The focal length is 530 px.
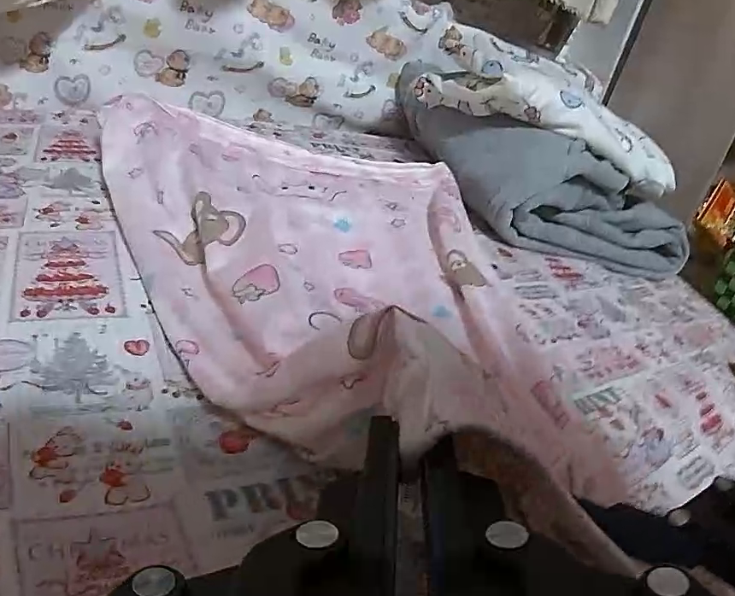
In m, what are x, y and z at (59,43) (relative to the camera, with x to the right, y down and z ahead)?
(-0.267, -0.215, 0.355)

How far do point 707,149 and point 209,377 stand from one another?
636 millimetres

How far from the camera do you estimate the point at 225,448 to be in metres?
0.17

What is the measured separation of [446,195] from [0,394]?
31.7 cm

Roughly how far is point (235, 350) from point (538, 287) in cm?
23.2

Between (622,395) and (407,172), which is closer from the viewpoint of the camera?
(622,395)

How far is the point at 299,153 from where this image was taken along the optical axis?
0.39 metres

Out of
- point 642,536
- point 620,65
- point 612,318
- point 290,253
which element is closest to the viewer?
point 642,536

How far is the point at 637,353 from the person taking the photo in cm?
32.2

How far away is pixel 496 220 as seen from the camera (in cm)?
38.7

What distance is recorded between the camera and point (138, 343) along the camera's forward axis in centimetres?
19.7

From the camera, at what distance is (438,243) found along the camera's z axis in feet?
1.08

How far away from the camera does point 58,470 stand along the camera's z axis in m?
0.14

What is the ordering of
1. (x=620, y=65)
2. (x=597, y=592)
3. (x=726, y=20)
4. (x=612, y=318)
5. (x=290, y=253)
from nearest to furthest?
(x=597, y=592)
(x=290, y=253)
(x=612, y=318)
(x=726, y=20)
(x=620, y=65)

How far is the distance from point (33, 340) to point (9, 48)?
1.068ft

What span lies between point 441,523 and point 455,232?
27.3cm

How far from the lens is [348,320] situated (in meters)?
0.24

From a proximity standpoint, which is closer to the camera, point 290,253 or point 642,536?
point 642,536

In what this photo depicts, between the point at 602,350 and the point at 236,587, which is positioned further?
the point at 602,350

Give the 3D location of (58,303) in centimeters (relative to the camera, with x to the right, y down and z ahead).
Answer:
(-13.3, 0.2, 19.8)

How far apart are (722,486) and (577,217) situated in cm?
31.1

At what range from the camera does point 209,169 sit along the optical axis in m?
0.29

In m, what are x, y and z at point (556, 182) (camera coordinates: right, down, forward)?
(0.146, -0.090, 0.382)
